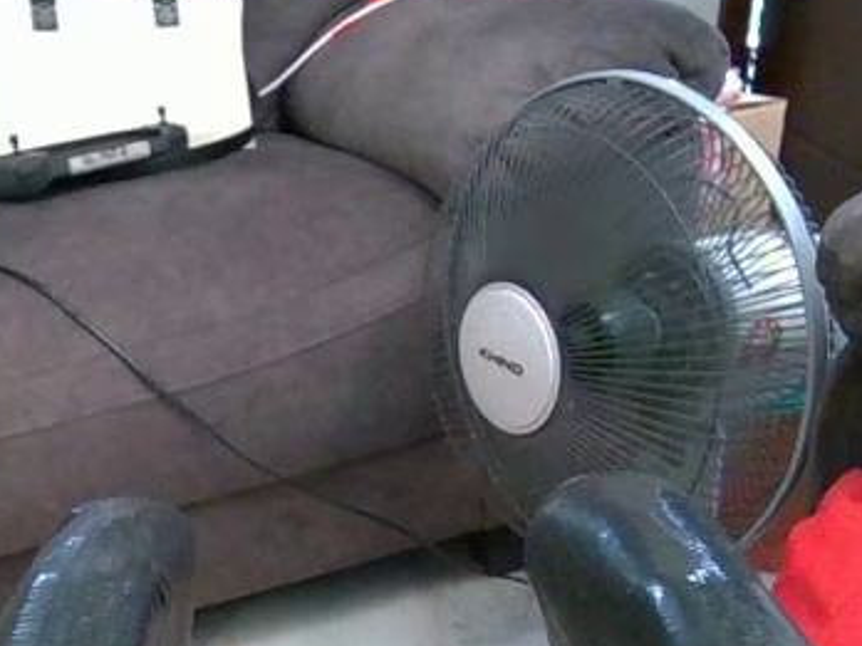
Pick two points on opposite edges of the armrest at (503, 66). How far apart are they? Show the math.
True size ≈ 38.7 cm
Edge pixels: (311, 138), (669, 4)
Size in pixels = √((669 − 311)² + (138 − 4)²) = 382 px
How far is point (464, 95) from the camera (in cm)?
84.5
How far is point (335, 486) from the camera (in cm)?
92.0
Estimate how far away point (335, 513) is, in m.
0.936
